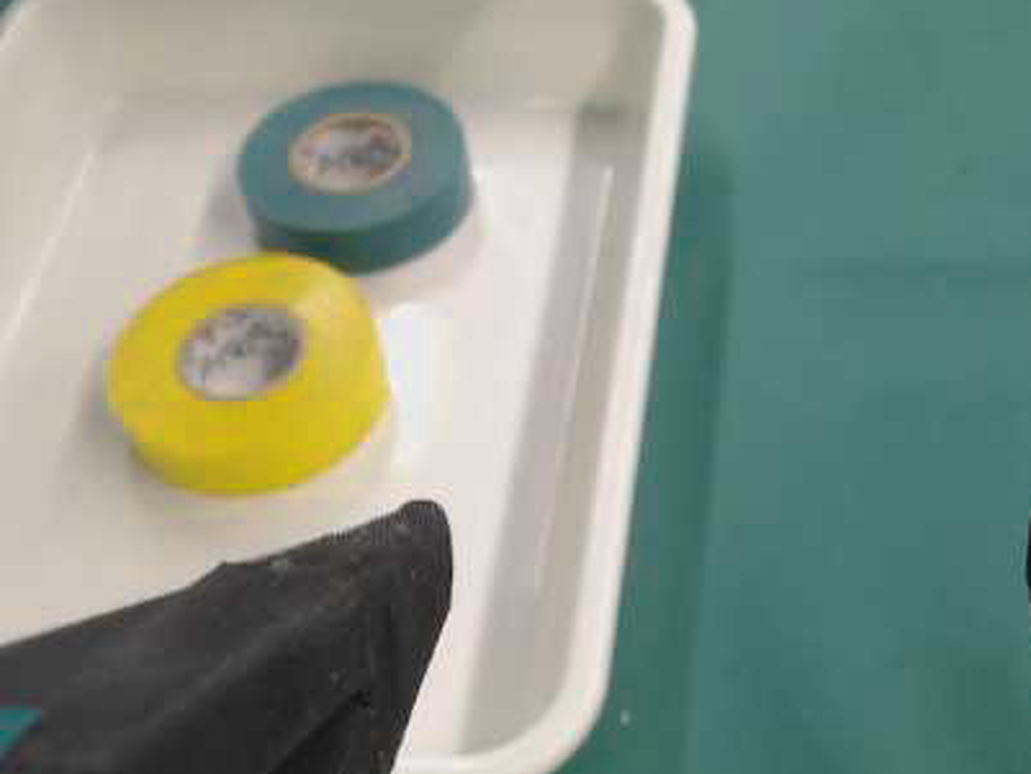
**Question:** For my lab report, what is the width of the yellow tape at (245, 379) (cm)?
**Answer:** 7.5 cm

